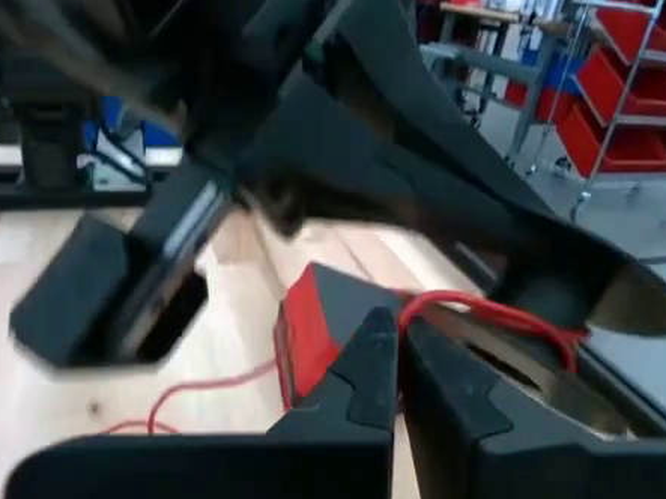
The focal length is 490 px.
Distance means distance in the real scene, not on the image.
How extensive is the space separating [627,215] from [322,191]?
3.377m

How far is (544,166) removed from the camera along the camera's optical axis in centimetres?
322.9

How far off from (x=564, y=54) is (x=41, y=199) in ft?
10.450

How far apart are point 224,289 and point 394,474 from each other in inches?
8.01

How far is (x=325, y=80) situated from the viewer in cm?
12.8

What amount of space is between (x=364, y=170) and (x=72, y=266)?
2.73 inches

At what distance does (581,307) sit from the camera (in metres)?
0.129

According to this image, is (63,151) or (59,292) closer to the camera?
(59,292)

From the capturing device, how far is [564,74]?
289.9 centimetres

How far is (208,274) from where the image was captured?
0.418 meters

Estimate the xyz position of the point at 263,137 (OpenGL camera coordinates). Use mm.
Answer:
(-16, 25, -111)

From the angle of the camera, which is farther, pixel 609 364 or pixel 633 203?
pixel 633 203

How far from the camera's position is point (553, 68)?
3.012 m

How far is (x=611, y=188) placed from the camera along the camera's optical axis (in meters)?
3.356

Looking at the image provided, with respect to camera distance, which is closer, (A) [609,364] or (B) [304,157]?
(B) [304,157]

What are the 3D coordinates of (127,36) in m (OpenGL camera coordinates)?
(-0.052, 0.054, -0.124)

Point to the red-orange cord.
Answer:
(471, 310)

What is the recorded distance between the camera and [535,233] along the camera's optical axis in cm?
12.4
